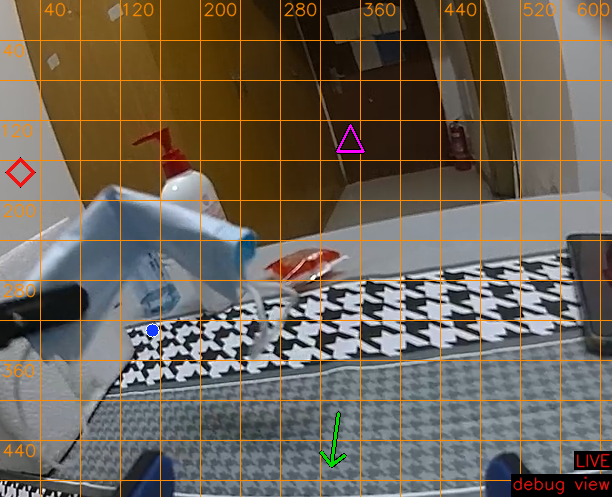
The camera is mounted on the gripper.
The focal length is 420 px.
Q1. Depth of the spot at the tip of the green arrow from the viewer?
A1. About 201mm

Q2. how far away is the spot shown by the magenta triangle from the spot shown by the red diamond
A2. About 2978mm

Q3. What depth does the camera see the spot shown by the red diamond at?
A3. About 1335mm

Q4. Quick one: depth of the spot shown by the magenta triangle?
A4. About 3813mm

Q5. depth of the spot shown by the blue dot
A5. About 447mm

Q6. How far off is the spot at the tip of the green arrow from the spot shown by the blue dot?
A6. About 311mm

